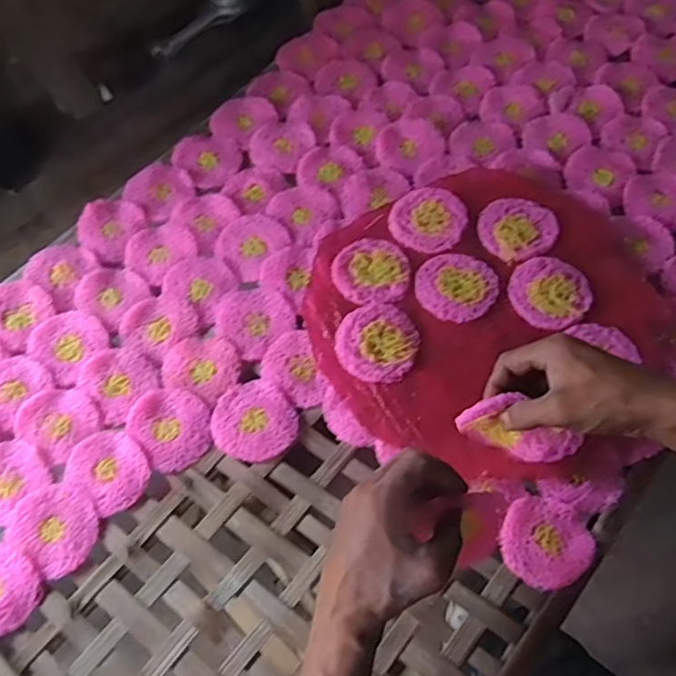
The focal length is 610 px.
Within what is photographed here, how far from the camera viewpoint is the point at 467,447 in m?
0.541

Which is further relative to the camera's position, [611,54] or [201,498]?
[611,54]

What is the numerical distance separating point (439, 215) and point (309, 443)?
284 millimetres

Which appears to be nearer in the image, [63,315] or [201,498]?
[201,498]

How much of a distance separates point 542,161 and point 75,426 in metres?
0.574

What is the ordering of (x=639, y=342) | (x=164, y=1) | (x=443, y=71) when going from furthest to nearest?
(x=164, y=1) → (x=443, y=71) → (x=639, y=342)

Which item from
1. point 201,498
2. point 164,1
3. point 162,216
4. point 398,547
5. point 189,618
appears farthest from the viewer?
point 164,1

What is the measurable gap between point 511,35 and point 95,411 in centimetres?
67.6

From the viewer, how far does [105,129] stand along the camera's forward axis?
0.965 metres

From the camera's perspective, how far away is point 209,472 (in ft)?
1.769

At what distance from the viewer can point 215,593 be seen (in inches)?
18.91

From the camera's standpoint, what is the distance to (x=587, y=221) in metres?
0.670

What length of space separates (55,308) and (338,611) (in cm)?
43.5

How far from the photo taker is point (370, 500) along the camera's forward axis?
394mm

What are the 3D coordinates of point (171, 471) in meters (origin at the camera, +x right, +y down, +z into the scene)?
(-0.152, 0.123, 0.534)

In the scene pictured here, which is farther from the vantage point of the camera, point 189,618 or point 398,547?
point 189,618

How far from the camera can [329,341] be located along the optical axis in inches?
23.24

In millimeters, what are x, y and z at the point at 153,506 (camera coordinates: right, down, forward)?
(-164, 152, 518)

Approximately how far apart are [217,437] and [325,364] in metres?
0.122

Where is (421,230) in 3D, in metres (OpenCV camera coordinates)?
(0.086, -0.107, 0.657)

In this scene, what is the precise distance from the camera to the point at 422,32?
32.80 inches

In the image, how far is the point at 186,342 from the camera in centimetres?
60.4

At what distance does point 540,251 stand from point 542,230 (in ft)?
0.089
